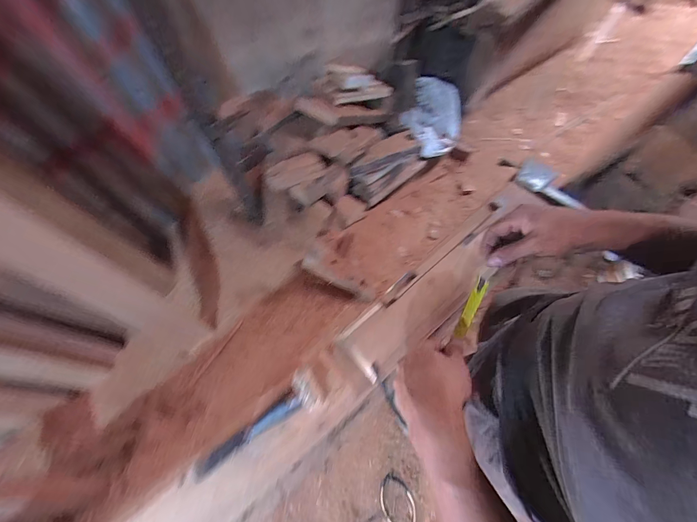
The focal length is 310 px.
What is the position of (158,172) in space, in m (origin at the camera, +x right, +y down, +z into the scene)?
(-0.560, -0.261, 0.922)

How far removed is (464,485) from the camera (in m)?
0.278

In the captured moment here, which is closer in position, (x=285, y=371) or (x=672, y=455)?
(x=672, y=455)

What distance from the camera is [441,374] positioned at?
359mm

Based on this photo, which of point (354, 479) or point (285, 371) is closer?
point (285, 371)

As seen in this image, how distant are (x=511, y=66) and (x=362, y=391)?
1695 mm

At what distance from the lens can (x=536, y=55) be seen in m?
1.543

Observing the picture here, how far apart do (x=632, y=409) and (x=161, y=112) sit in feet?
3.429

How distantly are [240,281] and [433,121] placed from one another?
1114 mm

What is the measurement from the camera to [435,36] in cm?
122.1

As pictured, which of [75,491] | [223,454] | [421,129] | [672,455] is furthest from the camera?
[421,129]

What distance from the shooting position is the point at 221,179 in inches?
40.62

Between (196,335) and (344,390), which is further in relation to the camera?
(196,335)

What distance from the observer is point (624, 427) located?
18.3cm

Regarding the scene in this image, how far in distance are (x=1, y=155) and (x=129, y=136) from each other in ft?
0.826

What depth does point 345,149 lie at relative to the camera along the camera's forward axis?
1173 mm

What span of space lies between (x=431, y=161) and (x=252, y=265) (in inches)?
39.03

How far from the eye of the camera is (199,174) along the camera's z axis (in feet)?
3.253

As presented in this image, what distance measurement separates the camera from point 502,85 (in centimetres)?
156.4

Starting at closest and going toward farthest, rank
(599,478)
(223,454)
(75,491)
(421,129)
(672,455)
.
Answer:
(672,455)
(599,478)
(223,454)
(75,491)
(421,129)

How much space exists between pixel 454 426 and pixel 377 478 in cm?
104.2

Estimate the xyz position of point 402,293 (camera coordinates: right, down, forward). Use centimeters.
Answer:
(9.2, 5.5, 53.3)

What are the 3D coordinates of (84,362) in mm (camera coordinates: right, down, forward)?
(-775, 299, 915)
